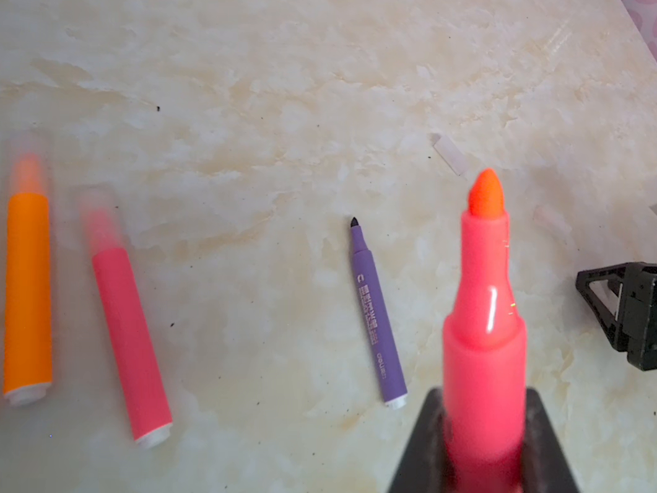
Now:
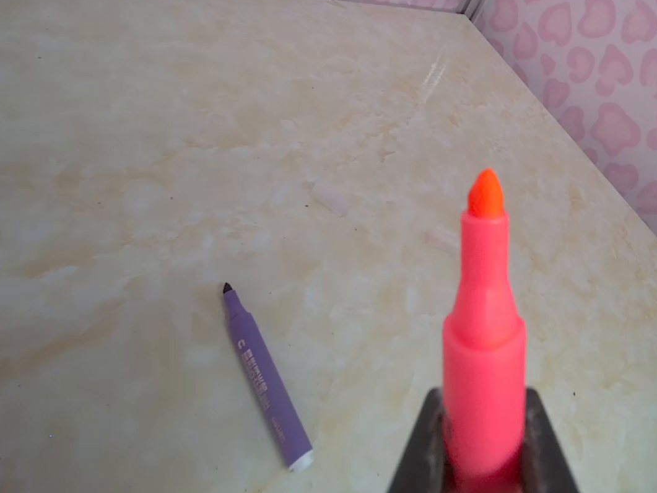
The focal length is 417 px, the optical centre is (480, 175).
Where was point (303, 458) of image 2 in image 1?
[398, 399]
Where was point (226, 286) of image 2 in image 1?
[354, 220]
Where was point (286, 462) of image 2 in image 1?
[383, 397]
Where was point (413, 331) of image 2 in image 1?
hidden
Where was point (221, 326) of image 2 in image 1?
[345, 256]
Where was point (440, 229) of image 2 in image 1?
[548, 208]
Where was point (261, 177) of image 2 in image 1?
[394, 120]
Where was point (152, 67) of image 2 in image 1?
out of view
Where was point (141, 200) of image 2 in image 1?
[294, 122]
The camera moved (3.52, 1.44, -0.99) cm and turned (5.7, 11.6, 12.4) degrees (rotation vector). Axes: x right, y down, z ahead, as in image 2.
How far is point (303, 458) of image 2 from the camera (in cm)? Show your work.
Match in image 1: (398, 399)
Lens distortion: small, but non-square pixels can throw off triangulation
Depth by eye: about 25.0 cm
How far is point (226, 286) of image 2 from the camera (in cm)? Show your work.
Match in image 1: (354, 220)
Lens distortion: small, but non-square pixels can throw off triangulation
Depth by eye: about 28.9 cm
